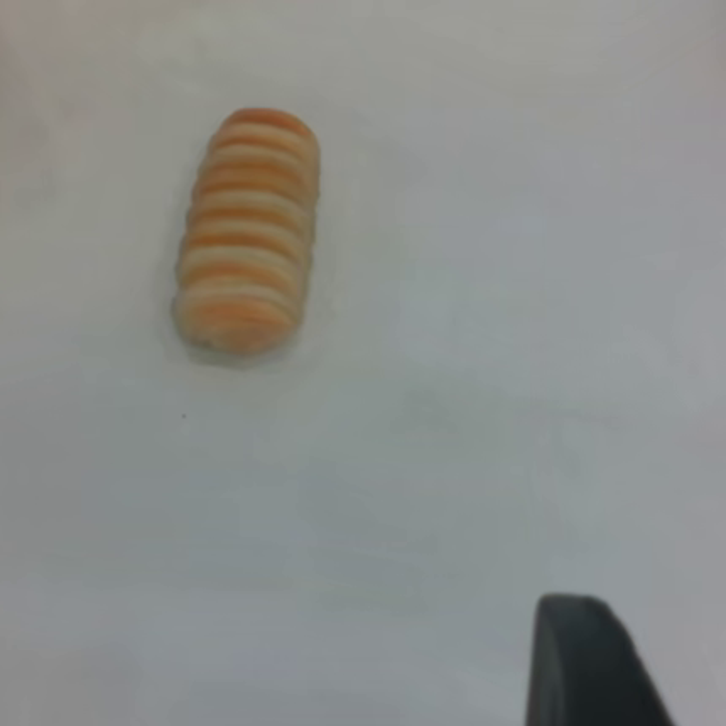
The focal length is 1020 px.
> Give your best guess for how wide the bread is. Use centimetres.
About 6.1 centimeters
